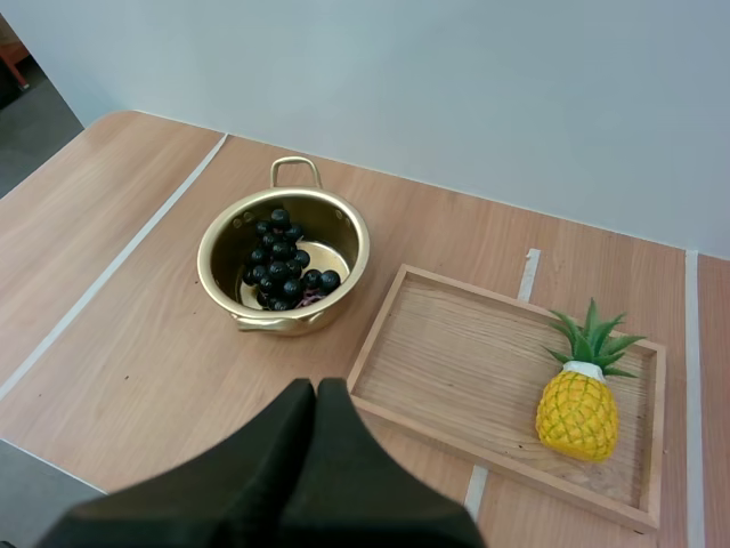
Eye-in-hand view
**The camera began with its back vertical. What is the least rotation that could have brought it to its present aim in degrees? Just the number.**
54

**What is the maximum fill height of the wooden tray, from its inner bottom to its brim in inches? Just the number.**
0.6

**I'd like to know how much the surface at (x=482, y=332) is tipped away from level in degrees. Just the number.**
1

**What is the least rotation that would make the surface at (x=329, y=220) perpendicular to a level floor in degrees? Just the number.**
14

